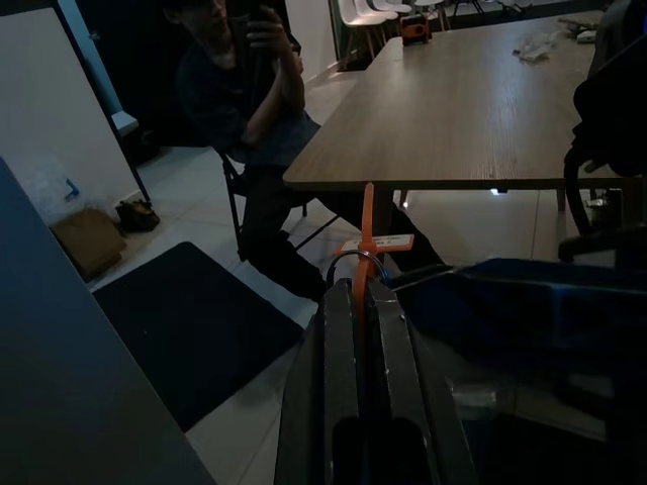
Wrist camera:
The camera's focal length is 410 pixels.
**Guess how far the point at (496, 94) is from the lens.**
83.7 cm

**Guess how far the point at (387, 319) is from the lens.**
8.4 cm

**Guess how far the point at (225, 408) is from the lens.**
109.5 cm

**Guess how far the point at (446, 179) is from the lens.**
60.5 cm

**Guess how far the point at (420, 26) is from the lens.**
129.5 cm

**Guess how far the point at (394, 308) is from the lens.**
8.8 cm

